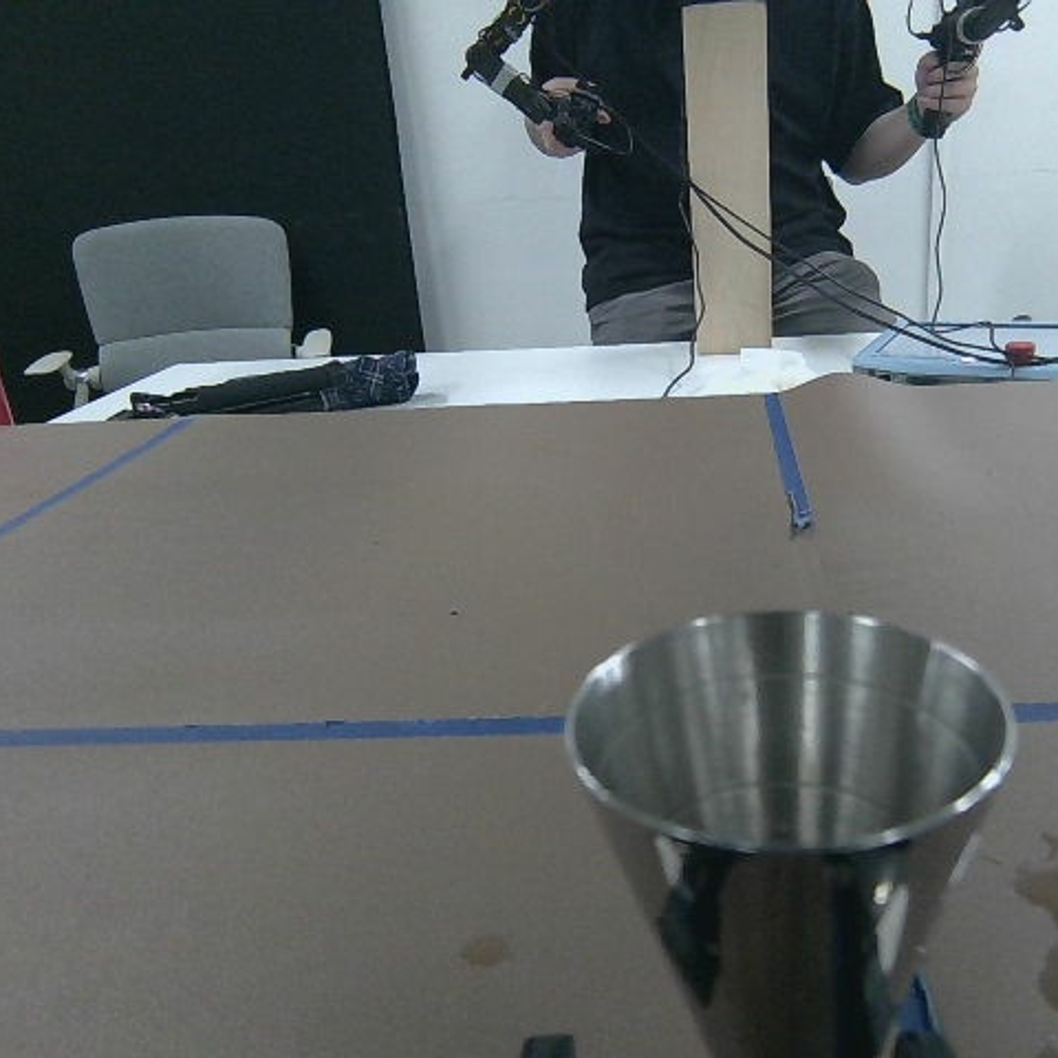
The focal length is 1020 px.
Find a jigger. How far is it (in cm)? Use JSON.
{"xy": [790, 770], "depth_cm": 13.1}
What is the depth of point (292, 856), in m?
0.275
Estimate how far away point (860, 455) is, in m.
0.561
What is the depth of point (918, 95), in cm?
123.9
